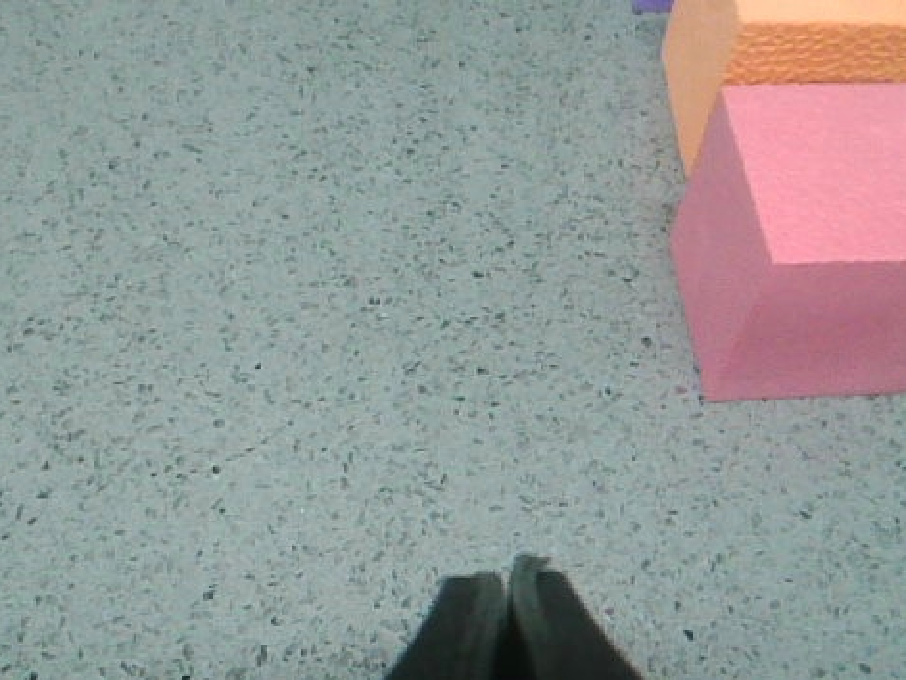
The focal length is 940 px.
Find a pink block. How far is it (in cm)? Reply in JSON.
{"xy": [843, 241], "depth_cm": 21.6}
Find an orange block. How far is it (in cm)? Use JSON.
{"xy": [720, 43], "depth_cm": 27.0}
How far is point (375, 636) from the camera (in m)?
0.221
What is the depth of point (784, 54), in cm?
26.1
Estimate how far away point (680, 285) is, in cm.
27.9
